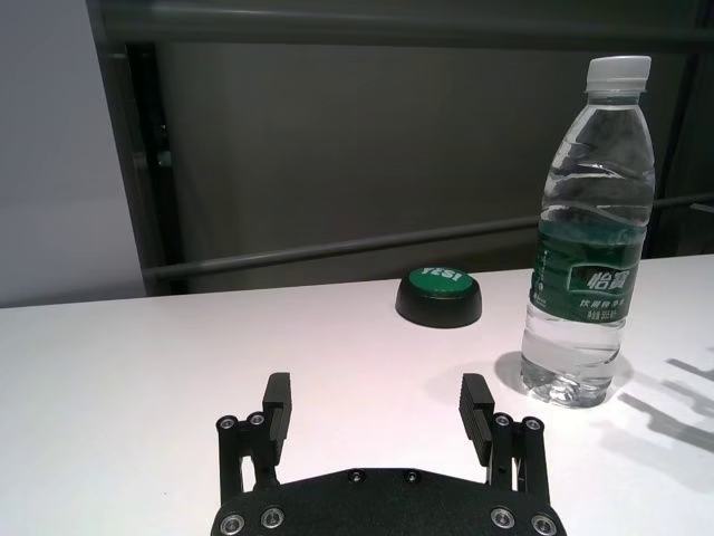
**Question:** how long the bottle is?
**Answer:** approx. 222 mm

